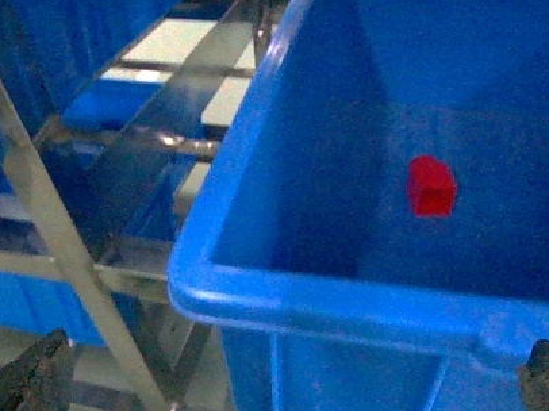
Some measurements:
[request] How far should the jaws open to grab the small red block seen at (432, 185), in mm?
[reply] 45 millimetres
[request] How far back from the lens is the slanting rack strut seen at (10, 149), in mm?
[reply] 362 millimetres
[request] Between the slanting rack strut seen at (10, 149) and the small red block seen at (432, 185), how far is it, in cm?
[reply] 33.5 centimetres
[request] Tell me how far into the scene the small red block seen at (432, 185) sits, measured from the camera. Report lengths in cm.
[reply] 46.5 centimetres
